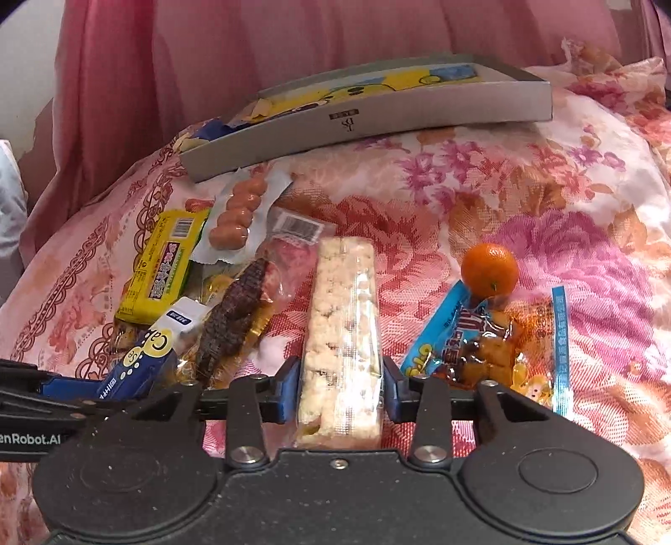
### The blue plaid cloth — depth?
This image doesn't seem to have a blue plaid cloth in it.

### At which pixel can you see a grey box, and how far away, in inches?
[378, 113], 8.6 inches

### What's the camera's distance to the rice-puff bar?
5.2 inches

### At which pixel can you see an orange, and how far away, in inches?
[490, 271], 6.6 inches

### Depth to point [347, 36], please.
17.6 inches

